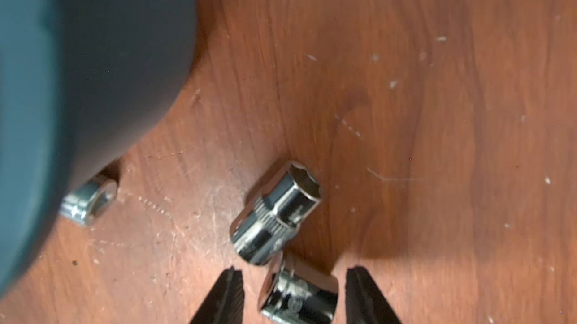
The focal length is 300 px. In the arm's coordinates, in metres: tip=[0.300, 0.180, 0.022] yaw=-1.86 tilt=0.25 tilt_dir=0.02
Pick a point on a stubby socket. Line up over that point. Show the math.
Stubby socket: at (264, 227)
Going straight down, the gripper lands at: (302, 289)
Offset right in the image ~ -0.011 m
Offset up in the image ~ 0.022 m
Image right, in the arm's axes = (cos(yaw), sin(yaw)) = (cos(-1.86), sin(-1.86)) = (-0.285, -0.958)
Image up, in the arm's axes = (-sin(yaw), cos(yaw)) = (0.958, -0.285)
Move = offset right * image right + offset up * image up = -0.011 * (-0.285, -0.958) + 0.022 * (0.958, -0.285) = (0.024, 0.004) m
Target = tip + move = (0.300, 0.180) + (0.024, 0.004) = (0.324, 0.184) m
Length of the move = sqrt(0.024**2 + 0.004**2) = 0.024 m
Already lined up (within 0.02 m)? 0.024 >= 0.02, so no
